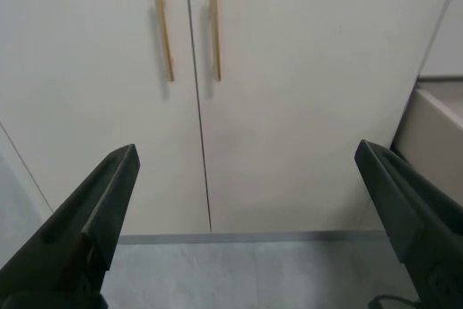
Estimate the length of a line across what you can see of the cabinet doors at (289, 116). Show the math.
Actual size ≈ 40.2 cm
Endpoints: (201, 116), (400, 116)
Size in the image = 400 - 201 = 199 px
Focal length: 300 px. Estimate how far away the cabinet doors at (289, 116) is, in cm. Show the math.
Depth = focal length × actual size / size in the image = 300 × 40.2 / 199 = 60.6 cm
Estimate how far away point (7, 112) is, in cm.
56.9
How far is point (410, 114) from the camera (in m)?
0.60
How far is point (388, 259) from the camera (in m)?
0.86
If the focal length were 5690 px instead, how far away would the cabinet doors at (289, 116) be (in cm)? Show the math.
Depth = focal length × actual size / size in the image = 5690 × 40.2 / 199 = 1149.4 cm
